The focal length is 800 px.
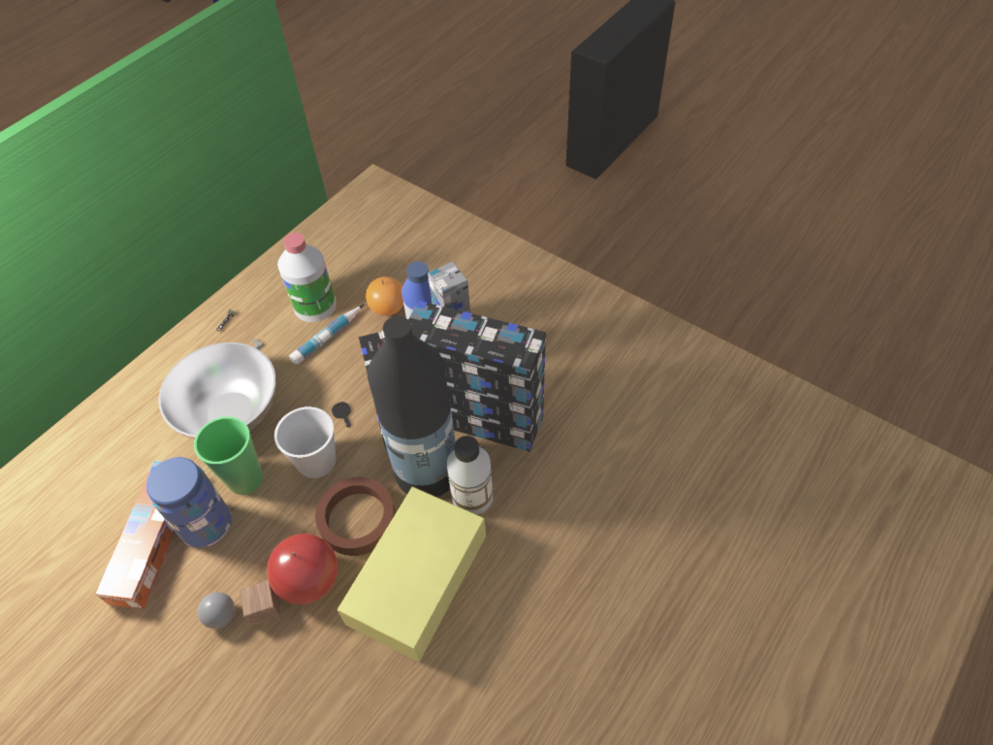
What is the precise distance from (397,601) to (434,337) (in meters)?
0.317

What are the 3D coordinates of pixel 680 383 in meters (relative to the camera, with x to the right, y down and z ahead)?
(0.267, 0.016, 1.165)

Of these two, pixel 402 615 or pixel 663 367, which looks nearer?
pixel 402 615

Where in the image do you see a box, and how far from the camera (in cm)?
[413, 573], 95.2 cm

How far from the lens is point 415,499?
1.010 metres

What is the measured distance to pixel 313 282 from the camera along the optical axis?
3.902ft

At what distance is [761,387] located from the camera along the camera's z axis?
1.157 metres

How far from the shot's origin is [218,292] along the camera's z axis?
4.255 ft

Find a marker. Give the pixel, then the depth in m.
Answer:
(323, 336), 1.216 m

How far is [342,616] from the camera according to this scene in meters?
0.943

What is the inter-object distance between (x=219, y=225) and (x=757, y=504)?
1051 millimetres

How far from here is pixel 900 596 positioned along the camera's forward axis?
0.973 meters

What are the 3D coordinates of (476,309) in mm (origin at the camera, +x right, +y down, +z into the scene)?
(-31, -98, 1259)

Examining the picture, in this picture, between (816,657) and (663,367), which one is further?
(663,367)

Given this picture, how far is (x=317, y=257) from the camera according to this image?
1.183m

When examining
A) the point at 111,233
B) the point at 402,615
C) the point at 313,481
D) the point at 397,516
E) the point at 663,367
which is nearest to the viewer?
the point at 402,615

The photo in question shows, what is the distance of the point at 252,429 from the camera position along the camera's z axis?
1.111m

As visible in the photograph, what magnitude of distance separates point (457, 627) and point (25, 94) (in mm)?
2580

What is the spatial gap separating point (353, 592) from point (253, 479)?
0.229 meters
